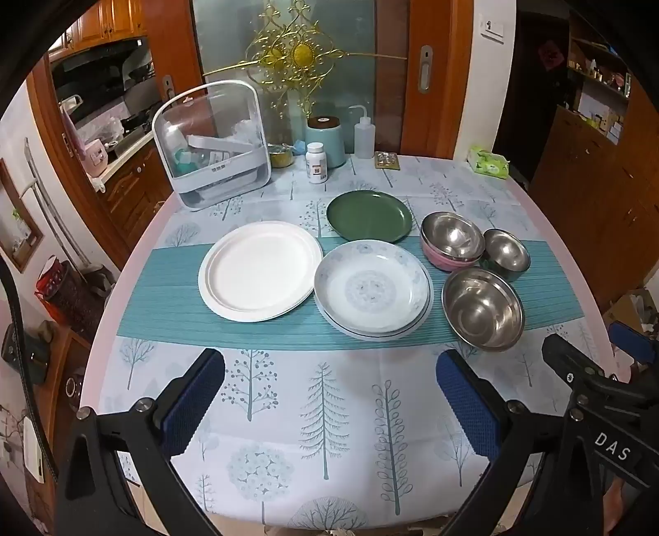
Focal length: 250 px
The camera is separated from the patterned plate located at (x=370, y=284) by 42.0 cm.
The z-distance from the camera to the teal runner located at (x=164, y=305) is 40.8 cm.
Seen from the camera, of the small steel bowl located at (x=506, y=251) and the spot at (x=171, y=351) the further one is the small steel bowl located at (x=506, y=251).
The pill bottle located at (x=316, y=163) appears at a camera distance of 57.2 cm.
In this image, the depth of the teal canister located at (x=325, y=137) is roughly 58.4 cm.
